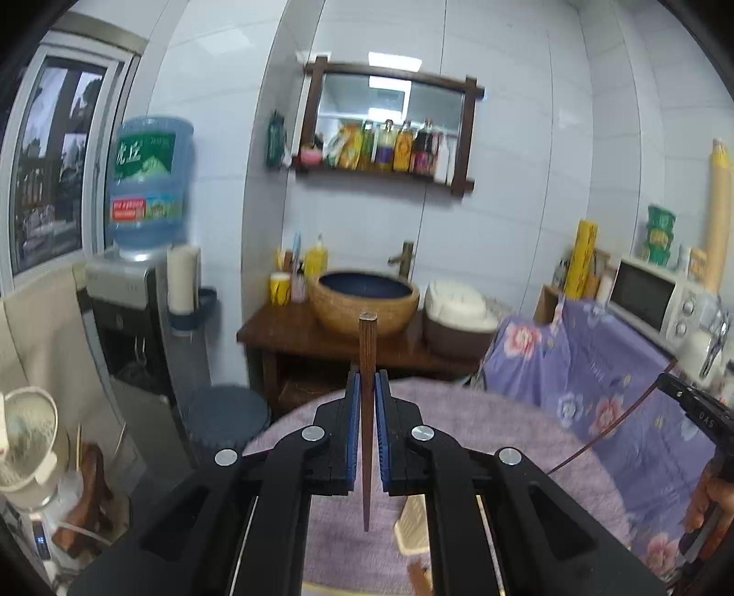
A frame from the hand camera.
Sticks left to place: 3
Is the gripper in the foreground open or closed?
The gripper is closed around a thin object.
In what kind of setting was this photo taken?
A tiled domestic room with a washbasin
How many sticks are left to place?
3 sticks
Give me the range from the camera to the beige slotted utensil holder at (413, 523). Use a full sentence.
The distance between the lens and the beige slotted utensil holder at (413, 523) is 26 centimetres.
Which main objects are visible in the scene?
Water dispenser, mirror, basin, microwave, bottles, cloth, brown stick
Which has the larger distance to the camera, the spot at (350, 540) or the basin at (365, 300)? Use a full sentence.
Of the pair the spot at (350, 540) and the basin at (365, 300), the one farther out is the basin at (365, 300).
